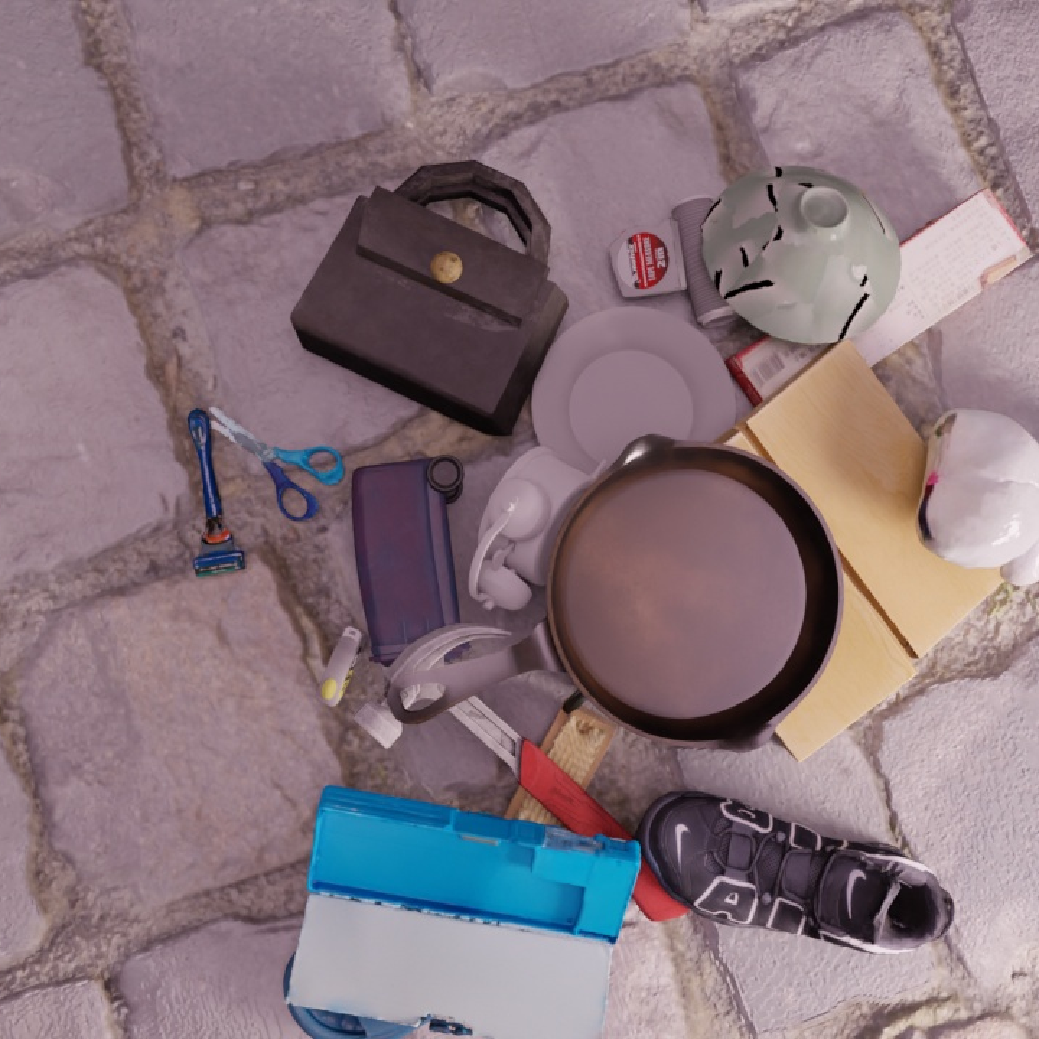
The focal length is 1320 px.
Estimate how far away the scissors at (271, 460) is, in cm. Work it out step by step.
Opposite edges: (210, 426), (344, 473)
True size across the line of sight ~ 11.9 cm
Size in the image = sqrt((344 - 210)**2 + (473 - 426)**2) = 142 px
Distance = focal length * true size / size in the image = 1320 * 11.9 / 142 = 110.6 cm
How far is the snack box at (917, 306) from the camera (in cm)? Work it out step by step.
Opposite edges: (747, 398), (1013, 221)
True size across the line of sight ~ 27.5 cm
Size in the image = sqrt((1013 - 747)**2 + (398 - 221)**2) = 320 px
Distance = focal length * true size / size in the image = 1320 * 27.5 / 320 = 113.4 cm
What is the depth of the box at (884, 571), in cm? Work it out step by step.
Opposite edges: (735, 430), (914, 676)
True size across the line of sight ~ 25.0 cm
Size in the image = sqrt((914 - 735)**2 + (676 - 430)**2) = 304 px
Distance = focal length * true size / size in the image = 1320 * 25.0 / 304 = 108.6 cm
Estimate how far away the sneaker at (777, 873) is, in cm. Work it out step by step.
Opposite edges: (636, 831), (951, 925)
True size across the line of sight ~ 25.0 cm
Size in the image = sqrt((951 - 636)**2 + (925 - 831)**2) = 329 px
Distance = focal length * true size / size in the image = 1320 * 25.0 / 329 = 100.3 cm
